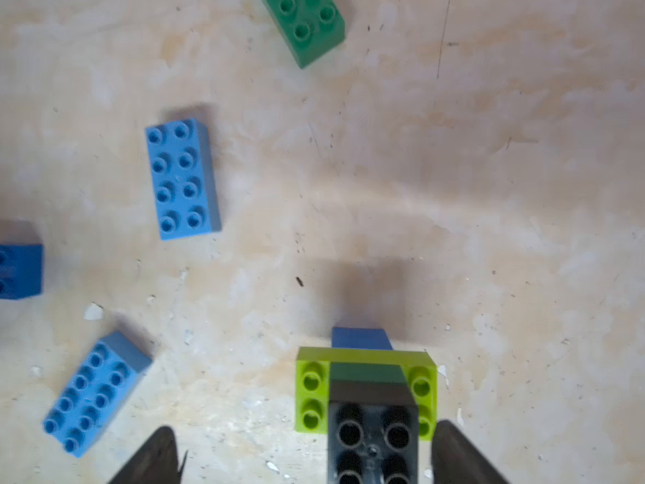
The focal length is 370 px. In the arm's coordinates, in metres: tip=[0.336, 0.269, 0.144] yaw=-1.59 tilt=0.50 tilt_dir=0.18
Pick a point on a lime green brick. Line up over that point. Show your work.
Lime green brick: at (317, 359)
Going straight down, the gripper lands at: (322, 359)
Offset right in the picture ~ -0.002 m
Offset up in the picture ~ -0.001 m
Picture right, in the arm's axes = (cos(yaw), sin(yaw)) = (cos(-1.59), sin(-1.59)) = (-0.019, -1.000)
Picture up, in the arm's axes = (-sin(yaw), cos(yaw)) = (1.000, -0.019)
Move = offset right * picture right + offset up * picture up = -0.002 * (-0.019, -1.000) + (-0.001) * (1.000, -0.019) = (-0.001, 0.002) m
New position = tip + move = (0.336, 0.269) + (-0.001, 0.002) = (0.335, 0.271) m
Length of the move = sqrt((-0.001)**2 + 0.002**2) = 0.002 m
Lined up before the move (within 0.02 m)? 0.002 < 0.02, so yes
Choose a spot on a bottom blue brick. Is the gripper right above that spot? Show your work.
Bottom blue brick: at (116, 364)
Going straight down, the gripper lands at: (322, 359)
Offset right in the picture ~ -0.125 m
Offset up in the picture ~ -0.018 m
Picture right, in the arm's axes = (cos(yaw), sin(yaw)) = (cos(-1.59), sin(-1.59)) = (-0.019, -1.000)
Picture up, in the arm's axes = (-sin(yaw), cos(yaw)) = (1.000, -0.019)
Move = offset right * picture right + offset up * picture up = -0.125 * (-0.019, -1.000) + (-0.018) * (1.000, -0.019) = (-0.016, 0.125) m
New position = tip + move = (0.336, 0.269) + (-0.016, 0.125) = (0.320, 0.394) m
Length of the move = sqrt((-0.016)**2 + 0.125**2) = 0.126 m
Lined up (within 0.02 m)? 0.126 >= 0.02, so no
